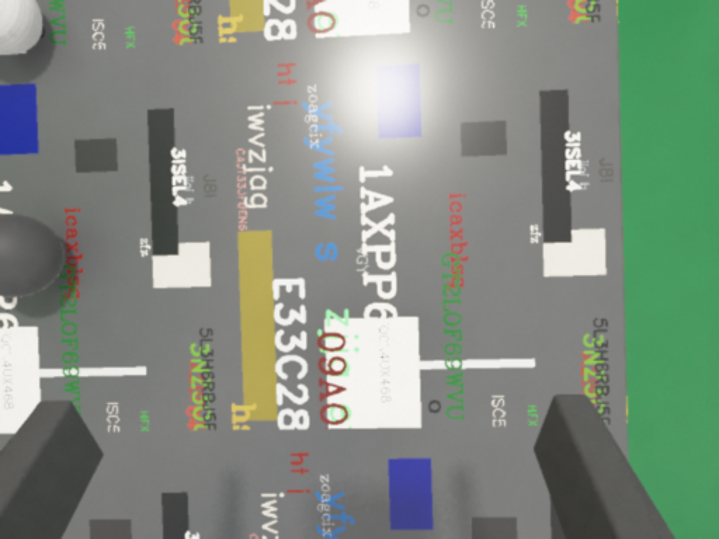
From the viewpoint of this photo, the point at column 478, row 312 is 0.24 m away.
In camera coordinates, the point at column 348, row 132 has a depth of 0.24 m.
Measured from the camera, the ball at column 27, row 256 is 0.21 m away.
The camera sees the point at column 63, row 392 at a depth of 0.25 m.
